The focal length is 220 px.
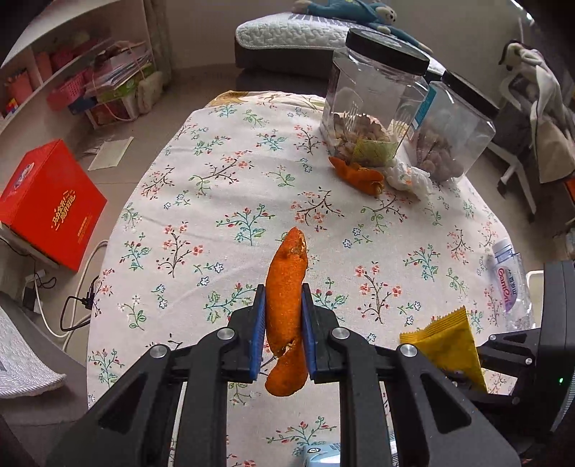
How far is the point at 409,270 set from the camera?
207mm

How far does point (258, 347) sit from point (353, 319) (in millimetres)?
134

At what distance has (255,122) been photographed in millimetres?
292

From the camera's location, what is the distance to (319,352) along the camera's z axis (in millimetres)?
69

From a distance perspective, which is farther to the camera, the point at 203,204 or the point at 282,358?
the point at 203,204

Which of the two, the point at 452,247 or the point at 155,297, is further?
the point at 452,247

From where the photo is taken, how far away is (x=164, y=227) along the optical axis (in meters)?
0.217

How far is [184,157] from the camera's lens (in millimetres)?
267

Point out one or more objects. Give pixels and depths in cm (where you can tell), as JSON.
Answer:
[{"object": "floral tablecloth", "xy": [201, 201], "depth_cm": 23.3}, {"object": "long orange peel", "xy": [288, 266], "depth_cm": 11.1}, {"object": "crumpled tissue", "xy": [406, 176], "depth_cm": 22.3}, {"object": "red box", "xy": [50, 201]}]

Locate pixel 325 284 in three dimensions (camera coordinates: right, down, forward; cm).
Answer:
(3.9, 4.3, 19.8)

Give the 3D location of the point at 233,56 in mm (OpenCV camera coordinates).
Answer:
(-242, -889, 796)

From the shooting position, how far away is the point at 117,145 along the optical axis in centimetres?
67.2

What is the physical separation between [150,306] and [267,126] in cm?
27.2

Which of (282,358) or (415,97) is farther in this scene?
(415,97)

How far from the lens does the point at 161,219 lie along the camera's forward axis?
0.221 meters

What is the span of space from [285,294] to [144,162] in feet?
2.499

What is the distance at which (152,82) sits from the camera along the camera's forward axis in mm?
697

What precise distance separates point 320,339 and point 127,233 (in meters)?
0.240
